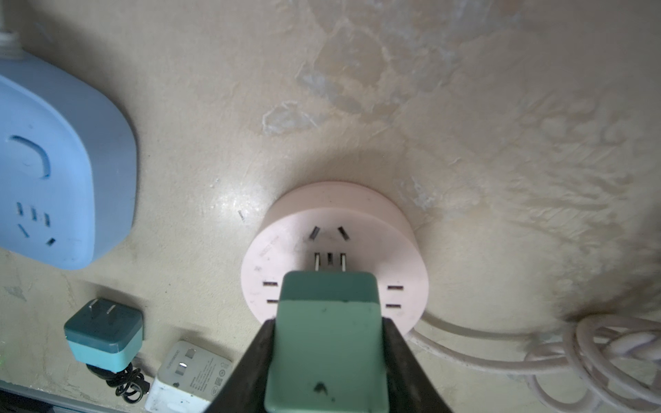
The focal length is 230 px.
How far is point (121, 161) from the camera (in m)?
0.118
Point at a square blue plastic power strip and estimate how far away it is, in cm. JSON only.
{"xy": [67, 141], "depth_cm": 9.8}
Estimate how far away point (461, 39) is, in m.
0.096
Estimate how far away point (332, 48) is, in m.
0.101
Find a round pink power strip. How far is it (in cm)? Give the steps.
Position in the image: (336, 221)
Endpoints: (249, 247), (423, 262)
Size in pixels = √((423 - 249)² + (262 - 247)²) = 175 px
Physical size ≈ 9.2 cm
Distance = focal length × physical size / size in pixels = 230 × 9.2 / 175 = 12.1 cm
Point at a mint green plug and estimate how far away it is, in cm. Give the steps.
Position in the image: (308, 346)
Endpoints: (274, 342), (382, 342)
Size in pixels = 382 - 274 = 108 px
Physical size ≈ 3.8 cm
Distance = focal length × physical size / size in pixels = 230 × 3.8 / 108 = 8.1 cm
